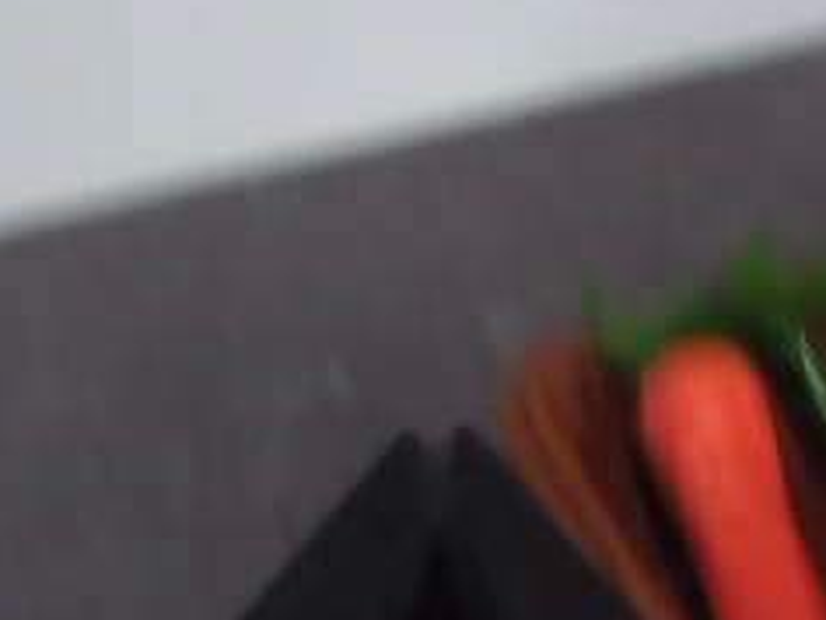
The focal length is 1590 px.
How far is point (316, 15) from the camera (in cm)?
75.3
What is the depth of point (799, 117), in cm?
74.7
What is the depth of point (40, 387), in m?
0.633
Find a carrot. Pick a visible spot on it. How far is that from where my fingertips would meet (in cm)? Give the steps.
Where the fingertips would meet: at (452, 475), depth ≈ 12.3 cm
Carrot: at (712, 450), depth ≈ 42.2 cm
Forward = object depth - fingertip depth = 42.2 - 12.3 = 29.9 cm
Right of the fingertips ≈ 7.1 cm
Down from the fingertips ≈ 6.5 cm
Total distance = √(forward² + right² + down²) = √(29.9² + 7.1² + 6.5²) = 31.4 cm
